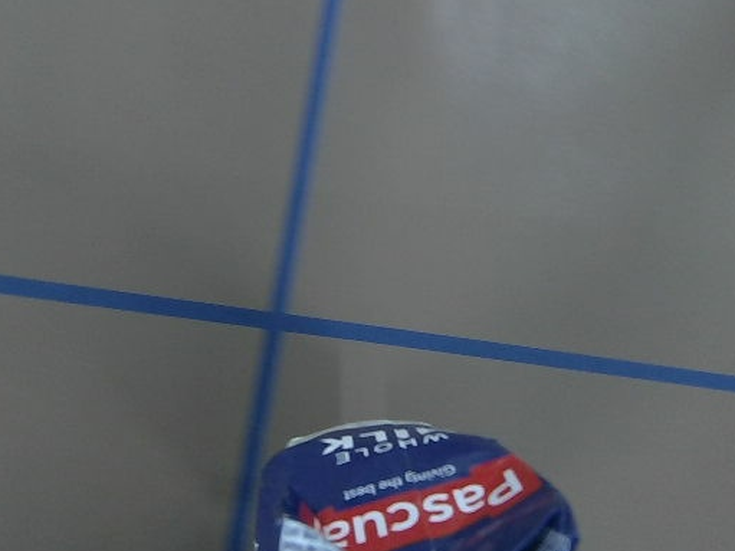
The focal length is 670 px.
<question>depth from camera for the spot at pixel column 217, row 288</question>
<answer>340 mm, roughly.</answer>
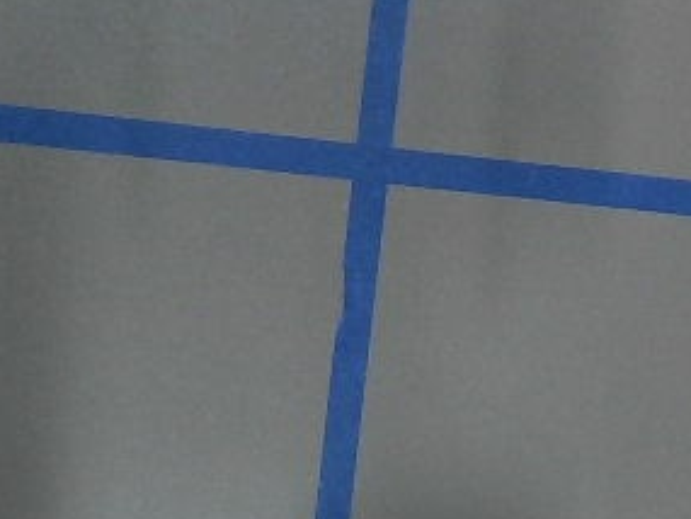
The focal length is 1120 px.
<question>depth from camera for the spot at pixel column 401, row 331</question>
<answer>316 mm, roughly.</answer>
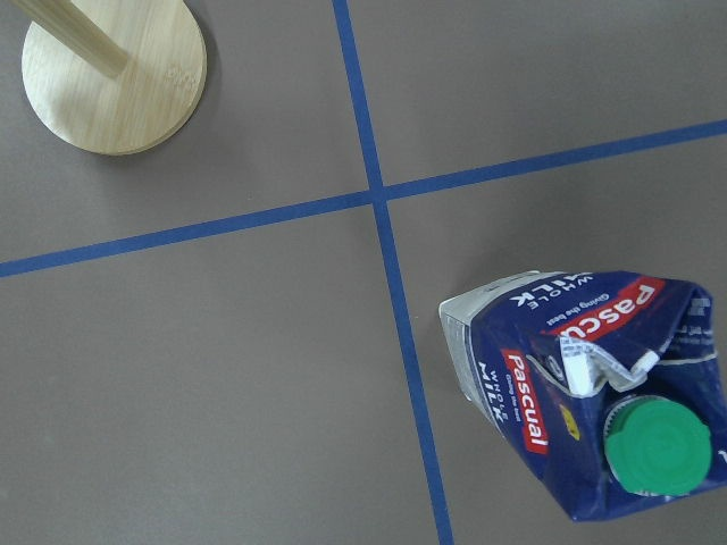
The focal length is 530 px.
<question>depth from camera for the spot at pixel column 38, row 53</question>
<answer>361 mm, roughly.</answer>
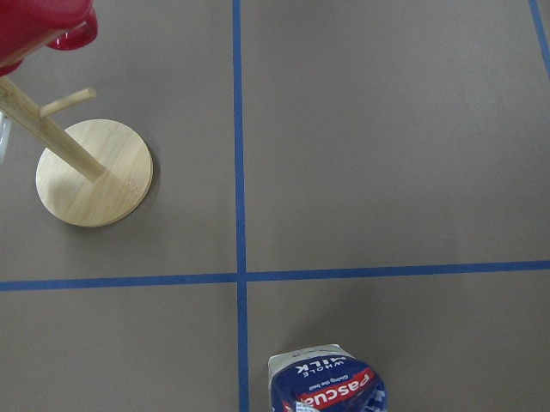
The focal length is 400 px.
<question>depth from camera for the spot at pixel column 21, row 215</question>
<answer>440 mm, roughly.</answer>
